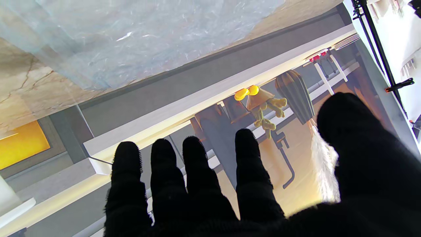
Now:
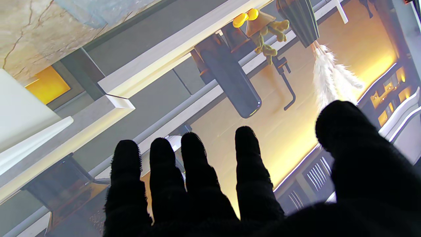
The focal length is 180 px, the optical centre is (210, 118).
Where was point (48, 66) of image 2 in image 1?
[33, 121]
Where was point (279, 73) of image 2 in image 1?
[277, 147]
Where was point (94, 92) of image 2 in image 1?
[77, 154]
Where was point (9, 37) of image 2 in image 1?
out of view
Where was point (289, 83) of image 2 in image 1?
[288, 159]
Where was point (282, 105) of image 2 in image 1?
[281, 182]
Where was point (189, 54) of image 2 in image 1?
[189, 122]
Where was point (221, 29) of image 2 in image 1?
[222, 100]
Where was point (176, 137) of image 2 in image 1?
hidden
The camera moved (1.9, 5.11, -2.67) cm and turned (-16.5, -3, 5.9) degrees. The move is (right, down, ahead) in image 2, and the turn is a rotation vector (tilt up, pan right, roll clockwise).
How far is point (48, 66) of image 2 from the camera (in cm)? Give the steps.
In image 1: (33, 121)
Lens distortion: small
Corrected for the turn = (33, 121) rotated by (16.5, 3, -5.9) degrees = (46, 87)
Shift in y = 87 − 66 = 21 px
Pixels from centre = 87 − 118 = -31 px
Depth = (focal length × move down − pixels from centre × move ahead) ÷ shift = (180 × 5.11 − (-31) × (-2.67)) ÷ 21 = (919.8 − 82.77) ÷ 21 = 837.03 ÷ 21 = 39.9 cm
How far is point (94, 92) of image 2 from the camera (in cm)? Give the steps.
In image 1: (77, 154)
Lens distortion: small
Corrected for the turn = (77, 154) rotated by (16.5, 3, -5.9) degrees = (96, 114)
Shift in y = 114 − 92 = 22 px
Pixels from centre = 114 − 118 = -4 px
Depth = (focal length × move down − pixels from centre × move ahead) ÷ shift = (180 × 5.11 − (-4) × (-2.67)) ÷ 22 = (919.8 − 10.68) ÷ 22 = 909.12 ÷ 22 = 41.3 cm
